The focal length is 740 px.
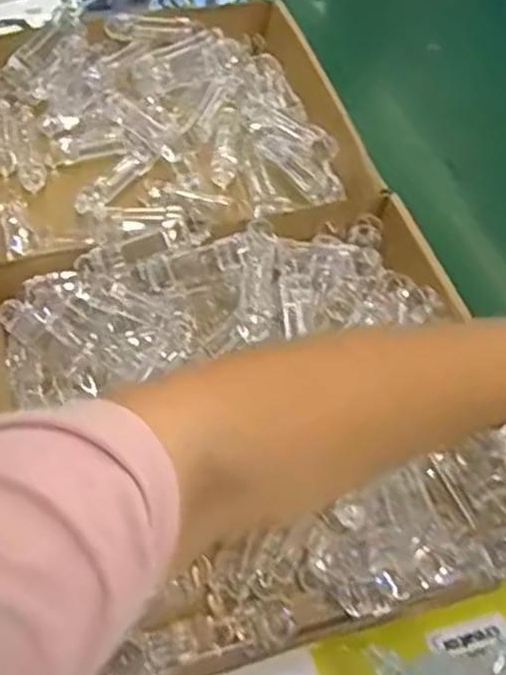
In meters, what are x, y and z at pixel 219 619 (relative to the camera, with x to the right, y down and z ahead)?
(-0.021, 0.158, 0.432)

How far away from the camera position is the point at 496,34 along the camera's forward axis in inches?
37.61

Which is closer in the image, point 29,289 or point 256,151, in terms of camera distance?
point 29,289

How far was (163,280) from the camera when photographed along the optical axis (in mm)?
520

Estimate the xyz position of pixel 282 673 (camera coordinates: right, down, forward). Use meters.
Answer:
(0.015, 0.191, 0.446)

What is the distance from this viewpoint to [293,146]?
2.067ft

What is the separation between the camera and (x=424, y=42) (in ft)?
3.303

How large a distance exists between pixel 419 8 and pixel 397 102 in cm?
12.6

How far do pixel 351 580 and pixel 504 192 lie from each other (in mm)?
725

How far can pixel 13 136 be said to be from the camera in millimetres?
634

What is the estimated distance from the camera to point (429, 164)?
1.065 metres

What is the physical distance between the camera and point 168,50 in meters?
0.676

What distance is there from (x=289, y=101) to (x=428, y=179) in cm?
45.8

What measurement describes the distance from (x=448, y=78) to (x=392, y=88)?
7.6 centimetres

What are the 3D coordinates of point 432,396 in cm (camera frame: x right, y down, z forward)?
(7.9, 2.5, 34.7)

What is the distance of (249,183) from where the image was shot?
637mm

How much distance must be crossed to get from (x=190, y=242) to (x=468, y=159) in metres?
0.642

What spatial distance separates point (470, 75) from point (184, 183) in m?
0.554

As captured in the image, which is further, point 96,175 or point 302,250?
point 96,175

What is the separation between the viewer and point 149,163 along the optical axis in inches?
24.49
